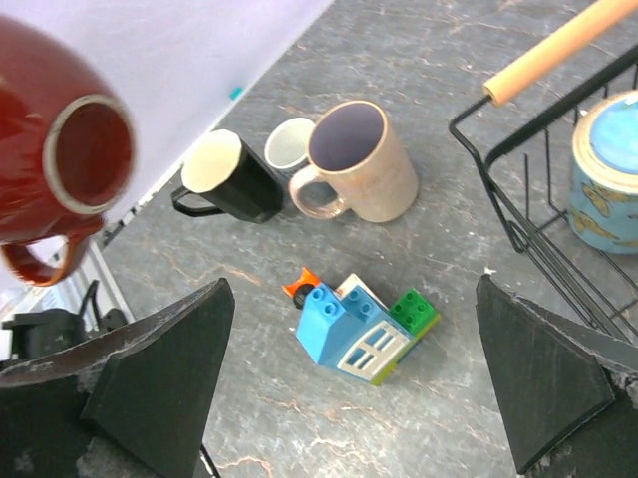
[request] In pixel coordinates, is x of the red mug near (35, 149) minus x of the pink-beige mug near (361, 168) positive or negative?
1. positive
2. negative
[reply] 2
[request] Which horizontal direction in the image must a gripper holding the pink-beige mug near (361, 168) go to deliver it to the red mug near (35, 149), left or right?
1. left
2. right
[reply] 1
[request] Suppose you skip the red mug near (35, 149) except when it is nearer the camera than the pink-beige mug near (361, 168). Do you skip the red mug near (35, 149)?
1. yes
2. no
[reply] 2
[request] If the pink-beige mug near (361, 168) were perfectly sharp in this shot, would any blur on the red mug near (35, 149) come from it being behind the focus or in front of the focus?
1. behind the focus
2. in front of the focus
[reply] 2
